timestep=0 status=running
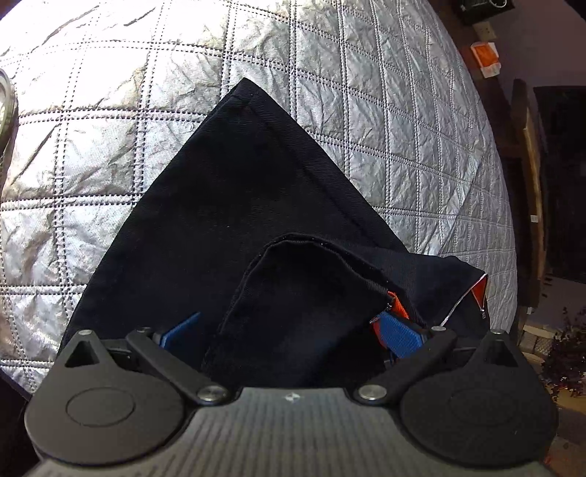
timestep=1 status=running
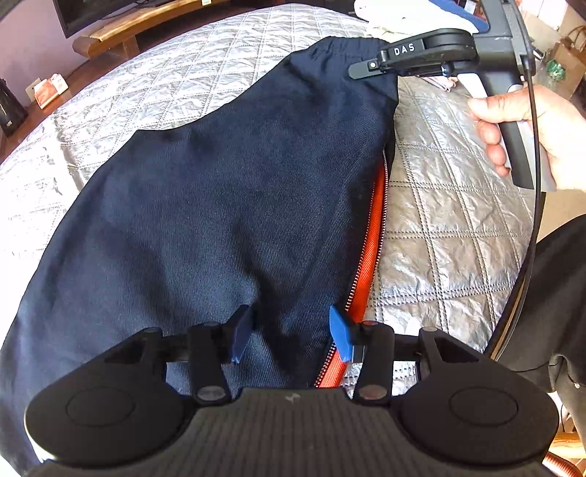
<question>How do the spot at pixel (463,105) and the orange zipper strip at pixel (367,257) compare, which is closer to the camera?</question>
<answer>The orange zipper strip at pixel (367,257)</answer>
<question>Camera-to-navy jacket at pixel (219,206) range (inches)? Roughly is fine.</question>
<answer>7 inches</answer>
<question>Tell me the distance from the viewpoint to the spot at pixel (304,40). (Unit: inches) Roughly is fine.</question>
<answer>15 inches</answer>
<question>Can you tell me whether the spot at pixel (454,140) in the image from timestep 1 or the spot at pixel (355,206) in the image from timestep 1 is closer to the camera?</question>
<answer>The spot at pixel (355,206) in the image from timestep 1</answer>
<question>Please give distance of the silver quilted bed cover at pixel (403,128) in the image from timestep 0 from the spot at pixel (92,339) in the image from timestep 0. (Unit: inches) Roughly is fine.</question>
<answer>11 inches</answer>
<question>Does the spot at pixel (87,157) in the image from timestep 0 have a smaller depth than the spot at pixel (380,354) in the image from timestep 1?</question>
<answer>No</answer>
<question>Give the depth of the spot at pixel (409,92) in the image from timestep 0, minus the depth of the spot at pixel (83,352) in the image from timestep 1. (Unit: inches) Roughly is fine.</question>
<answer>4 inches</answer>
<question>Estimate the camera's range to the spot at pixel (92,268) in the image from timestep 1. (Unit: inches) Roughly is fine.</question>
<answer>7 inches</answer>
